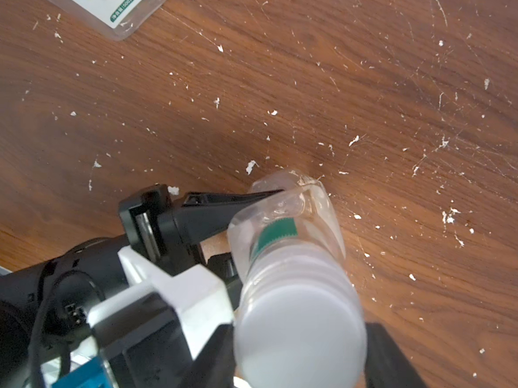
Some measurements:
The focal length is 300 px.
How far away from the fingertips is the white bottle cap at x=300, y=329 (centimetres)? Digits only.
1.4

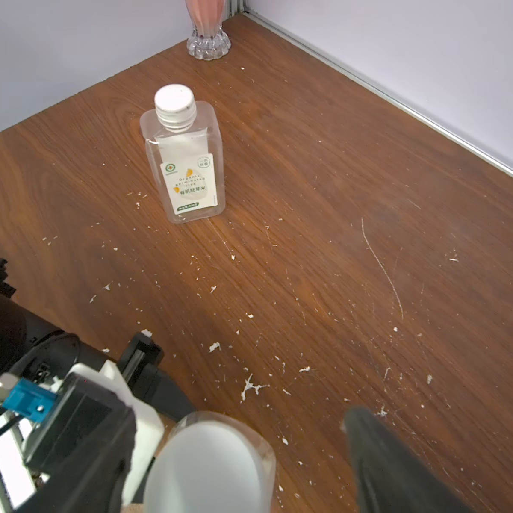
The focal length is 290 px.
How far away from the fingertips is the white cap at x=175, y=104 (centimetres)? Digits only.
27.6

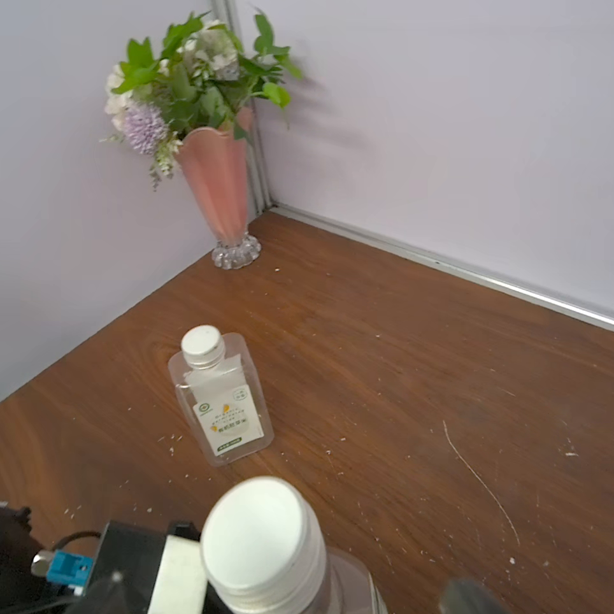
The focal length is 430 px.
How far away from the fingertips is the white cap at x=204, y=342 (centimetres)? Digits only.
32.3

